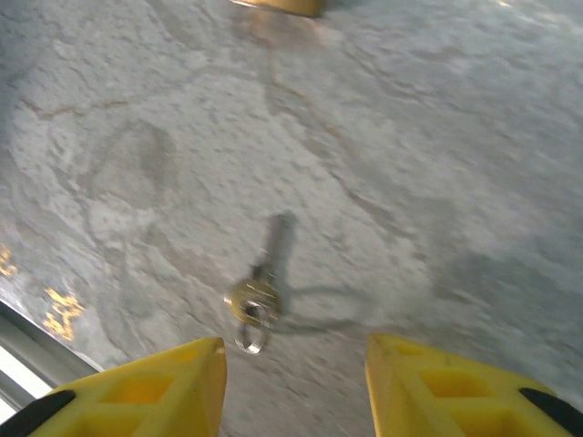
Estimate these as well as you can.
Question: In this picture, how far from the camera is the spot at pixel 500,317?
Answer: It's roughly 3.6 in from the lens.

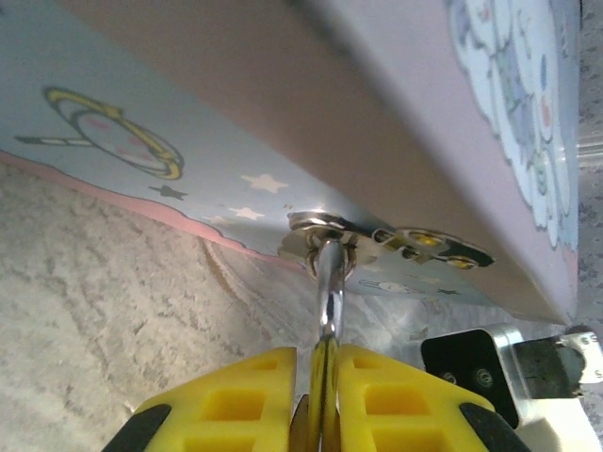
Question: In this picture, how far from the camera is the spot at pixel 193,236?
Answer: It's roughly 3.9 in from the lens.

